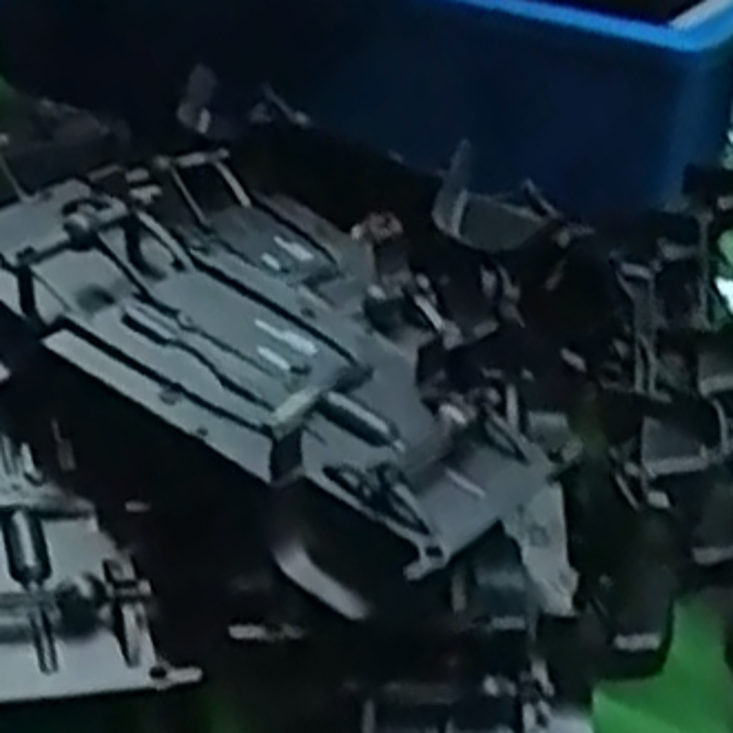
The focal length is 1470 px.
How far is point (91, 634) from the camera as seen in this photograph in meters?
0.37

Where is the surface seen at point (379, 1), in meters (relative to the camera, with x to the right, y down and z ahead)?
(0.005, -0.135, 0.561)

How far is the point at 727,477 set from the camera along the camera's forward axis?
46.4 cm

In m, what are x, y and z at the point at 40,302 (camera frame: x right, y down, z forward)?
(-0.089, -0.017, 0.411)

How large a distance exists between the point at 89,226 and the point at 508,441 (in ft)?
0.44

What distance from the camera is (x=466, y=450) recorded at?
1.205 ft

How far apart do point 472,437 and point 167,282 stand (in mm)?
104

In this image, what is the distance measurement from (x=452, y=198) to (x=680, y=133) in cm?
17.1

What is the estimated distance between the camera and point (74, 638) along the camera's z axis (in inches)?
14.43

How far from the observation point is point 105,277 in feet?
1.40

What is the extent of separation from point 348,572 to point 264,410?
0.05 m

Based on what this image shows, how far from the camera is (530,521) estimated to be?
0.42m

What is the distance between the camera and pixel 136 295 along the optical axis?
0.42m

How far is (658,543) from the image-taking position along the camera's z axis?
1.552 feet

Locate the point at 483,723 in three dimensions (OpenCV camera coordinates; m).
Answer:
(0.029, 0.090, 0.362)

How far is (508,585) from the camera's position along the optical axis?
0.39 m
